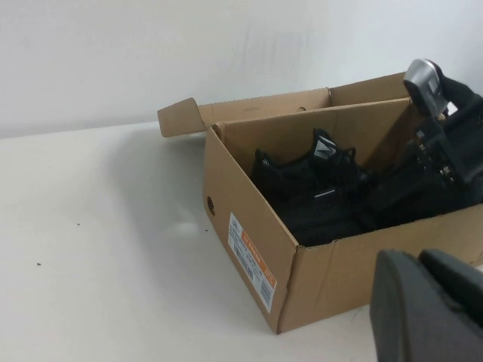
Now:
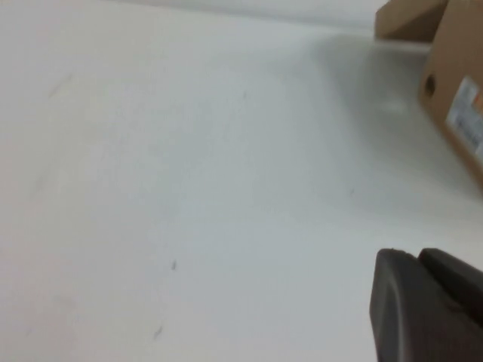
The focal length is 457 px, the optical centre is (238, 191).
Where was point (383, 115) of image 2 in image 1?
[177, 242]
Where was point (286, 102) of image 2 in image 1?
[82, 257]
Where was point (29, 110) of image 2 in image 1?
out of view
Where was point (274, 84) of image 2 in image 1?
[68, 235]
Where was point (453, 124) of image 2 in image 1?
[232, 249]
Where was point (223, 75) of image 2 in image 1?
[11, 240]
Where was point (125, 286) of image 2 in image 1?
out of view
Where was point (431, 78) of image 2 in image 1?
[209, 198]
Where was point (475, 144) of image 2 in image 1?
[250, 275]
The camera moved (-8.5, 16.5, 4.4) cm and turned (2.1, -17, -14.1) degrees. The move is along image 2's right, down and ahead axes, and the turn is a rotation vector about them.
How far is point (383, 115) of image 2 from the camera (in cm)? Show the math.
In image 1: (177, 242)
Lens distortion: small
Corrected for the turn = (177, 242) rotated by (-2.1, 17, 14.1) degrees = (299, 259)
Disparity in y = 259 - 115 = 144 px
Pixels from centre = 259 - 191 = 68 px
Depth = (focal length × move down - pixels from centre × move ahead) / disparity = (457 × 16.5 - 68 × 4.4) / 144 = (7540.5 - 299.2) / 144 = 7241.3 / 144 = 50.3 cm
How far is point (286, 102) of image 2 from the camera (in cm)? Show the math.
In image 1: (82, 257)
Lens distortion: small
Corrected for the turn = (82, 257) rotated by (-2.1, 17, 14.1) degrees = (209, 248)
Disparity in y = 248 - 102 = 146 px
Pixels from centre = 248 - 191 = 57 px
Depth = (focal length × move down - pixels from centre × move ahead) / disparity = (457 × 16.5 - 57 × 4.4) / 146 = (7540.5 - 250.8) / 146 = 7289.7 / 146 = 49.9 cm
